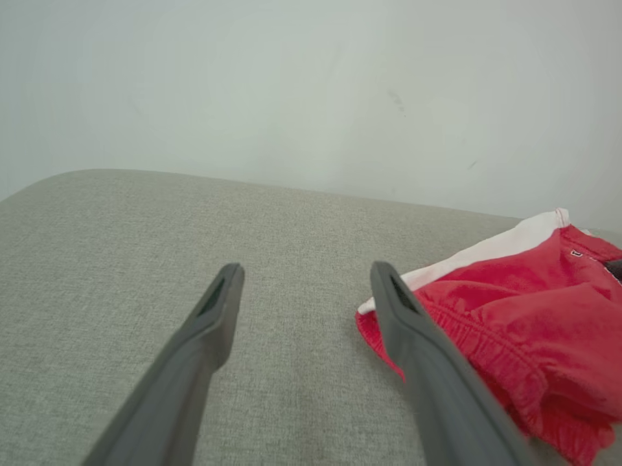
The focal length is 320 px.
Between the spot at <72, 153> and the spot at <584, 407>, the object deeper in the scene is the spot at <72, 153>.
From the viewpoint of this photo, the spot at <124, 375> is 163 millimetres away.
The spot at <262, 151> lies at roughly 569 millimetres from the camera.
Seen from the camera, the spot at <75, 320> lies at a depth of 187 millimetres.
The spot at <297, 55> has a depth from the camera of 490 millimetres.
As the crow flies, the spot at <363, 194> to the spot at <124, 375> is 509 millimetres.
